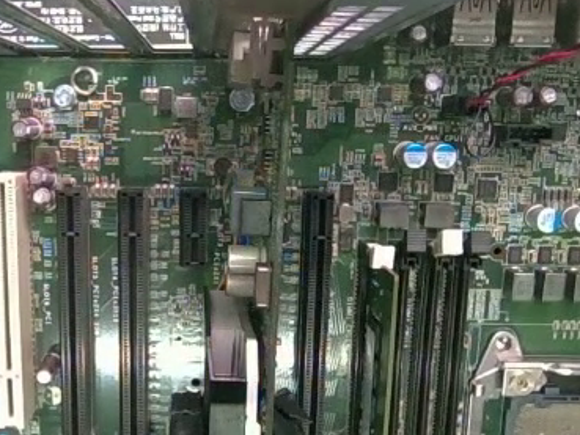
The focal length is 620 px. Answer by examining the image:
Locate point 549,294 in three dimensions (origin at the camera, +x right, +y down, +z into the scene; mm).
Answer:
(85, 26, 219)

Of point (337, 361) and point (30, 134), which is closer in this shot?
point (30, 134)

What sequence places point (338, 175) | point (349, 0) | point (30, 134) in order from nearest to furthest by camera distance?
point (349, 0)
point (30, 134)
point (338, 175)

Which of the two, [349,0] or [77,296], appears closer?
[349,0]

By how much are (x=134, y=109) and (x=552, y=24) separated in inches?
5.13

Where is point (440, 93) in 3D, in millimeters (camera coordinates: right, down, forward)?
(49, -41, 210)

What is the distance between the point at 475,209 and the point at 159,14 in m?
0.131

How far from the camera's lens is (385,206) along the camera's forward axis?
8.29 inches

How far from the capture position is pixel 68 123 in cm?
19.7

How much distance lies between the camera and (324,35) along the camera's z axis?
0.494 feet

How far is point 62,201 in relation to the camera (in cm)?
19.3

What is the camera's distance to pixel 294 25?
13.8 centimetres

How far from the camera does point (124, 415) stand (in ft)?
0.691

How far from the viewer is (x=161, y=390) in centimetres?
21.4

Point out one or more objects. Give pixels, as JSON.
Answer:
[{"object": "gpu", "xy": [234, 383]}]

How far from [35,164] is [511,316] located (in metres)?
0.171

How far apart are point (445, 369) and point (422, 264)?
4.0 centimetres

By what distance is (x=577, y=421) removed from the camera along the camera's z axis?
0.761 ft
